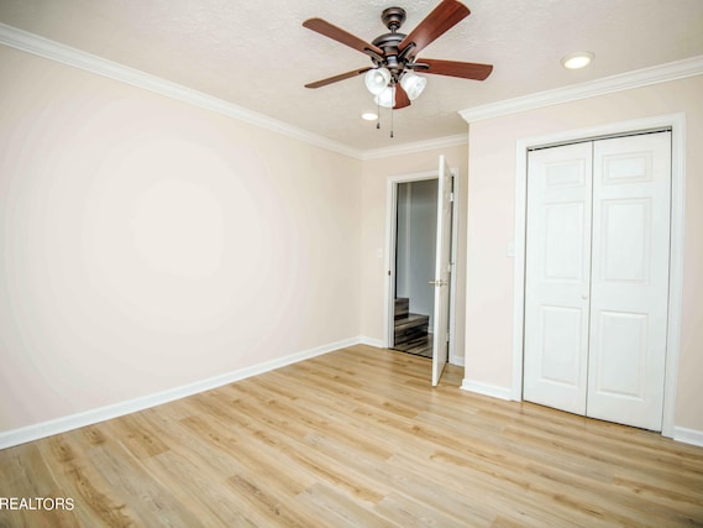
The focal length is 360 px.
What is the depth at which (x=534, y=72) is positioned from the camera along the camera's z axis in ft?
8.32

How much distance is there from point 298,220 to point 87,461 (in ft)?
8.87

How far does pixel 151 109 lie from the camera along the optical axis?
2864mm

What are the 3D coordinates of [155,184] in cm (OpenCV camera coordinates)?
(-157, -63, 290)

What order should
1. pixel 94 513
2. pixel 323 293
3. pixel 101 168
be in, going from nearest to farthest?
pixel 94 513 < pixel 101 168 < pixel 323 293

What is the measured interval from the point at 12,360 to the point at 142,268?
0.93 metres

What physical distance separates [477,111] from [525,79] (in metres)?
0.57

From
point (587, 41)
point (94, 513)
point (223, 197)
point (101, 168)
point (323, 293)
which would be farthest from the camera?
point (323, 293)

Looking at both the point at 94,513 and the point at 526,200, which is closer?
the point at 94,513

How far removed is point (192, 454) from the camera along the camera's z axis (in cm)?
225

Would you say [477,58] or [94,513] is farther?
[477,58]

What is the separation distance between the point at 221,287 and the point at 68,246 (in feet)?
3.91

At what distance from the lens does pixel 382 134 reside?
401 cm

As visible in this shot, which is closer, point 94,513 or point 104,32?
point 94,513

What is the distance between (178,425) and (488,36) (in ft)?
10.9

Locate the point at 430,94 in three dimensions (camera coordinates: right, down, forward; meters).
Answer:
(0.65, -1.39, 2.92)

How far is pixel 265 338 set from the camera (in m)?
3.76

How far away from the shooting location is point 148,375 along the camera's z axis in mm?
2920

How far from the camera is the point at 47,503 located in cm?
182

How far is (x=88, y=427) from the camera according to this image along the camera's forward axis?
2.56 metres

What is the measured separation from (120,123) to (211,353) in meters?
2.02

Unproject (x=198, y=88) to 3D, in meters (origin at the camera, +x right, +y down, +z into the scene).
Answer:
(-1.27, -1.46, 2.99)

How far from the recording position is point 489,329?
3202mm
